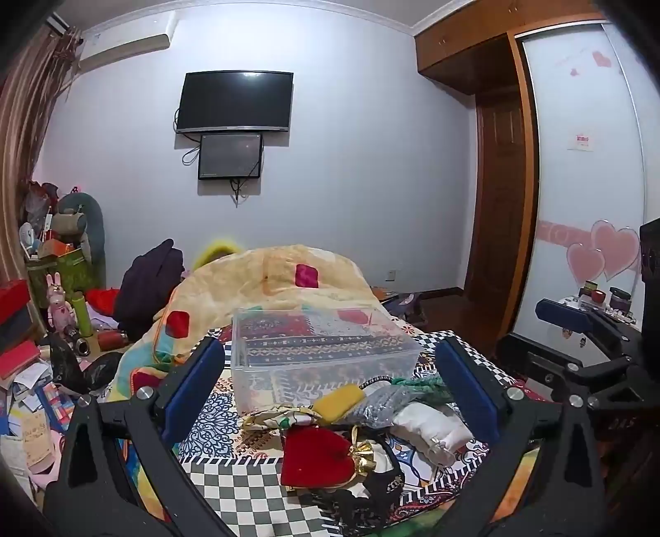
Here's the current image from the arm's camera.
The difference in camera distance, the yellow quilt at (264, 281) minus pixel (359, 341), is 354 millimeters.
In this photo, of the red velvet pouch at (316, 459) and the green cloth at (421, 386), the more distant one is the green cloth.
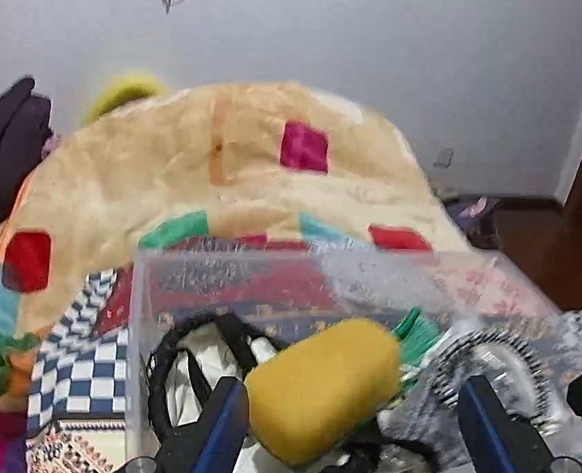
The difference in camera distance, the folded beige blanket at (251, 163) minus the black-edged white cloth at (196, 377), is 489 millimeters.
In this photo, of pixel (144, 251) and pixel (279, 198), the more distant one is pixel (279, 198).
